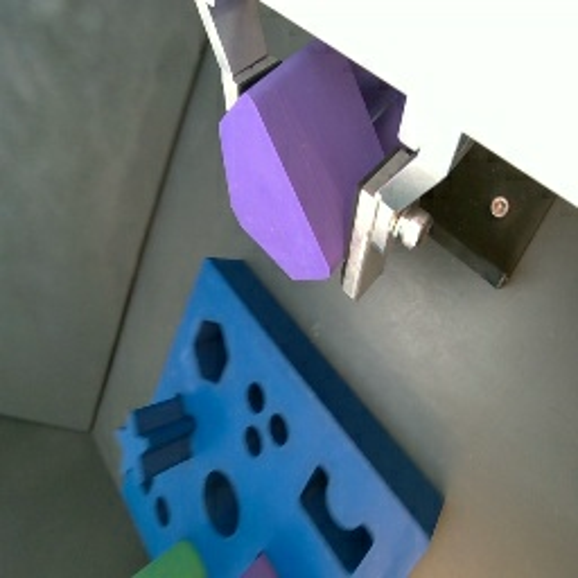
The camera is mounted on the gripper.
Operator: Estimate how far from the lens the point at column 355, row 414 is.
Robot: 263 mm
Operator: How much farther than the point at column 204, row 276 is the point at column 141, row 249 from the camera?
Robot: 125 mm
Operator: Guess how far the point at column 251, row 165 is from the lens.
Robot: 131 mm
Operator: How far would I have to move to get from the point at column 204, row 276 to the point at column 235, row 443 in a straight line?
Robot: 109 mm
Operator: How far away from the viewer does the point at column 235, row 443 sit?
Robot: 290 mm
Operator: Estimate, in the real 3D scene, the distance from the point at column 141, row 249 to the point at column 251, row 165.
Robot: 344 mm
